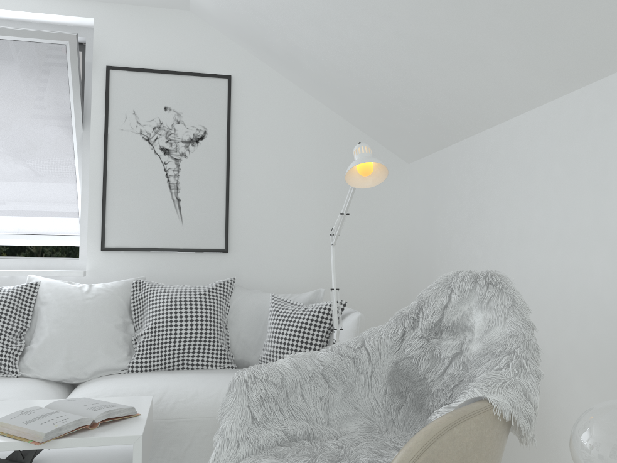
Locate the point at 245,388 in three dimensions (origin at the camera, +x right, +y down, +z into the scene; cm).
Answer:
(-18, 45, 158)

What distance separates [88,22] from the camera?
329 cm

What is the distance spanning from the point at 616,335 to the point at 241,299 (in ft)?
5.67

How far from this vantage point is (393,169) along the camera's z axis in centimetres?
358

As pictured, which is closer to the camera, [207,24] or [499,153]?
[499,153]

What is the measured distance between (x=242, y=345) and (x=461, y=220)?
4.23 ft

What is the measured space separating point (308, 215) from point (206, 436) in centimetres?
159

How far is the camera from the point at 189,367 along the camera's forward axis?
2.65m

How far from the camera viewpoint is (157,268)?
324 cm

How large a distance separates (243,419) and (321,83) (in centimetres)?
221

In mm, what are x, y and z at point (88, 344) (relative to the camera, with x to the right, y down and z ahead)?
(-1024, 525, 2579)

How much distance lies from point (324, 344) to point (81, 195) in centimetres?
178

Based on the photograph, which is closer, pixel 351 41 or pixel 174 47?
pixel 351 41

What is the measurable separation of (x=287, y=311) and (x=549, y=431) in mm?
1192

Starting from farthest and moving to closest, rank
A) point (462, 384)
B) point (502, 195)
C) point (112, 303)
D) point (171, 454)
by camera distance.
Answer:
point (112, 303) → point (502, 195) → point (171, 454) → point (462, 384)

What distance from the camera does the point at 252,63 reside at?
3416mm

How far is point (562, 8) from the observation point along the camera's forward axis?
5.70 feet

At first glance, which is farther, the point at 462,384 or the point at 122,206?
the point at 122,206

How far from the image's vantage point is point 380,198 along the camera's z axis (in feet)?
11.6

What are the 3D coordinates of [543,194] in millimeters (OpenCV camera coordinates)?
(934, -147, 2217)

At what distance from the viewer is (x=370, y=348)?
1.77 meters

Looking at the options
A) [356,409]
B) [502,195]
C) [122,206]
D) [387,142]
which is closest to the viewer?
[356,409]

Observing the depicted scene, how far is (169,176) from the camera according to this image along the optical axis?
3270 millimetres
